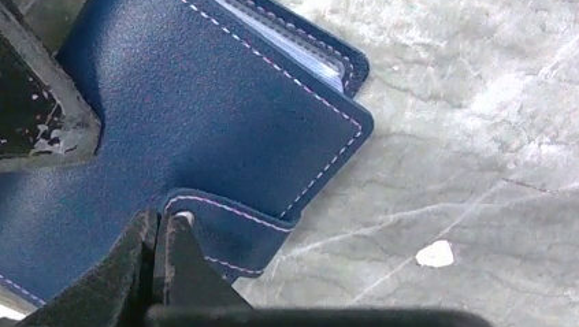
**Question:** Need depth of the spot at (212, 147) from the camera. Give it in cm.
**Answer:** 15.1 cm

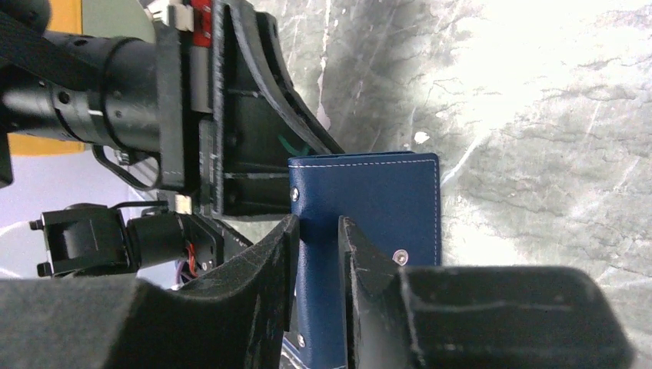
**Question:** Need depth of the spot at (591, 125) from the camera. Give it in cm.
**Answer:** 12.6 cm

